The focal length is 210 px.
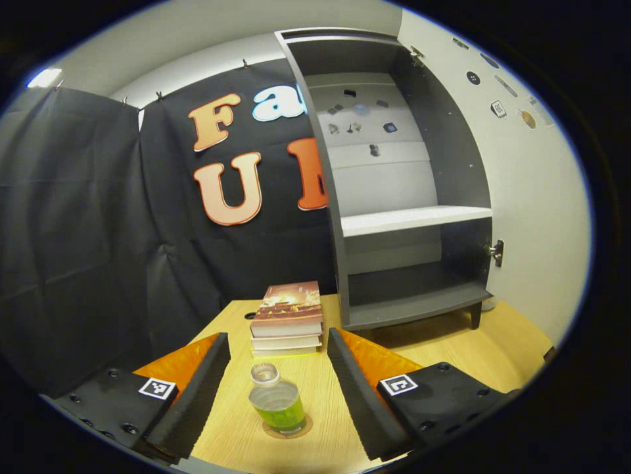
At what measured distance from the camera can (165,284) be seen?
0.713 meters

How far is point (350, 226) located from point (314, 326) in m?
0.277

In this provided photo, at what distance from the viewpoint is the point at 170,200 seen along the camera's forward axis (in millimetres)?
768

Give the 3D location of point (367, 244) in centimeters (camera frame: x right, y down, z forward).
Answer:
(15.2, 2.4, 59.2)

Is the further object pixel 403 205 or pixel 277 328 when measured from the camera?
pixel 403 205

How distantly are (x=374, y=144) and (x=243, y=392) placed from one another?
31.83 inches

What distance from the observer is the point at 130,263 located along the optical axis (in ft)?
1.874

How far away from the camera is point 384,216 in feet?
1.429

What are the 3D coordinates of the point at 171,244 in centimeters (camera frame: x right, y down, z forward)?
(-63.7, 3.8, 77.3)

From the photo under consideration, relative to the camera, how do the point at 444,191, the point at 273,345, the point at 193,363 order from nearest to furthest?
1. the point at 193,363
2. the point at 273,345
3. the point at 444,191

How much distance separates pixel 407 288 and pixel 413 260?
0.169m

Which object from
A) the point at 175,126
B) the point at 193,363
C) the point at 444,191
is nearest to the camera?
the point at 193,363

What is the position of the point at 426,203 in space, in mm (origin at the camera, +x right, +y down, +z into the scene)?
(362, -120, 596)

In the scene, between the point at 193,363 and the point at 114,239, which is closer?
the point at 193,363

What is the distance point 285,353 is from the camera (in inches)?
17.49

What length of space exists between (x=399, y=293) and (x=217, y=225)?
0.721 meters

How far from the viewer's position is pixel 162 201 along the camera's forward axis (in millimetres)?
749

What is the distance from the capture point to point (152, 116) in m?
0.701

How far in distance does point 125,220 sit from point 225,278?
0.530 metres

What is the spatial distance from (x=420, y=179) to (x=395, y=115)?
0.849 ft

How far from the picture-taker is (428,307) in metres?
0.360

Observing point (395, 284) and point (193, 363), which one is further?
point (395, 284)

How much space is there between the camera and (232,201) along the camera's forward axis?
0.769m
